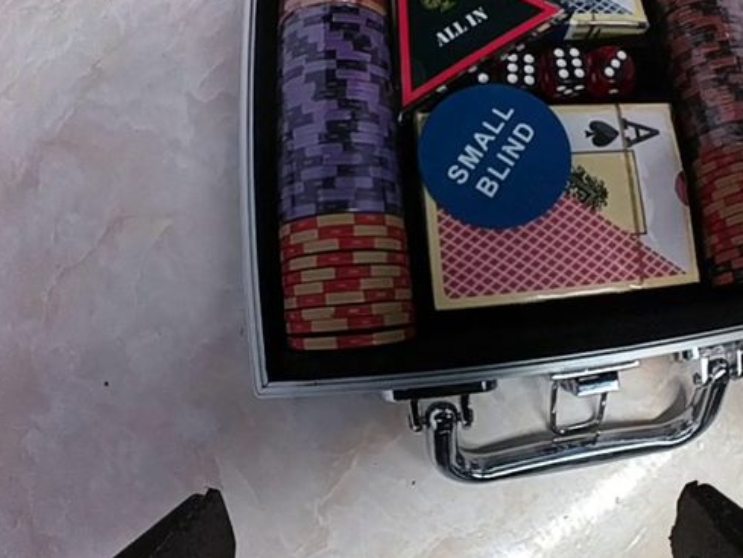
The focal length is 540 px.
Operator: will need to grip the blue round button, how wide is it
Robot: ~4.8 cm.
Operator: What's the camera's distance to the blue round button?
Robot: ~16.6 cm.
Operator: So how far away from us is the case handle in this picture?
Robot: ~17.8 cm.
